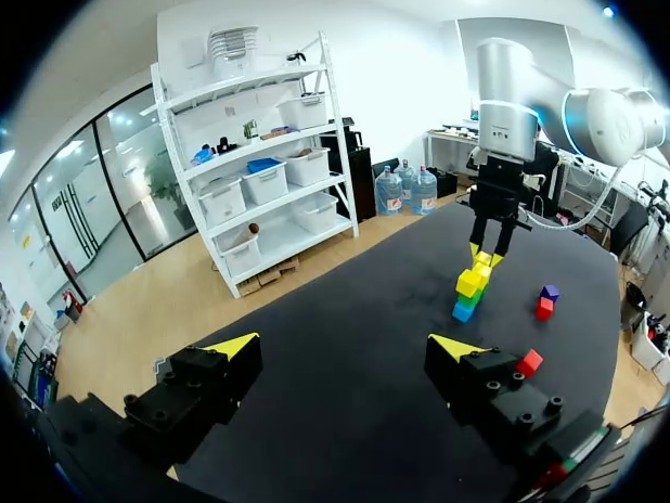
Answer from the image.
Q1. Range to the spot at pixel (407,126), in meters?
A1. 2.366 meters

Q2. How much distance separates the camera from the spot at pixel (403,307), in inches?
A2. 15.9 inches

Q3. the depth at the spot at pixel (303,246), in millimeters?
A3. 1687 millimeters

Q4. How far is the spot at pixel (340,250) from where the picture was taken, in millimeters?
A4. 1800 millimeters

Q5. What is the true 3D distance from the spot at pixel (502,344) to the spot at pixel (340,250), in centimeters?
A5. 154.1 centimeters

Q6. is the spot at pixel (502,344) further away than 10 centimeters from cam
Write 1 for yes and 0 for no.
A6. 1

